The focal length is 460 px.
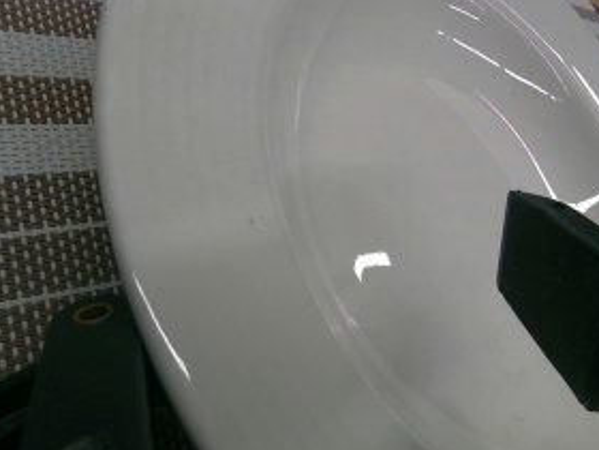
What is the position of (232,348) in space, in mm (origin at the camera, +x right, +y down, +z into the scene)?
(-10, 18, 69)

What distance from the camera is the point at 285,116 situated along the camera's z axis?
0.371ft

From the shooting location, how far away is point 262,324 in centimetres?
7.6

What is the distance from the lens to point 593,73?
6.71 inches

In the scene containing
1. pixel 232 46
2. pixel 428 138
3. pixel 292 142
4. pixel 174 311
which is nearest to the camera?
pixel 174 311

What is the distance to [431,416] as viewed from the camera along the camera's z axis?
0.363 feet

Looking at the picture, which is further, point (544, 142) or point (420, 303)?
point (544, 142)

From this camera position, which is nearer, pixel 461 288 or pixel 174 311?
pixel 174 311

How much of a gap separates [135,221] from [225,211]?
1.8cm

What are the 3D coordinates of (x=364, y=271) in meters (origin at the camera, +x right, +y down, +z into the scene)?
(0.017, 0.012, 0.117)

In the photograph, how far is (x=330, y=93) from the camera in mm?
126

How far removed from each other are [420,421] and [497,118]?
0.373ft

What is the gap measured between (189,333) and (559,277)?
6.1cm

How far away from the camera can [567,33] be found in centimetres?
17.0

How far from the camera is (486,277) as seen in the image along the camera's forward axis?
138mm

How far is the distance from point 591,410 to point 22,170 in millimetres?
110

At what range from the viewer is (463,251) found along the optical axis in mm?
137
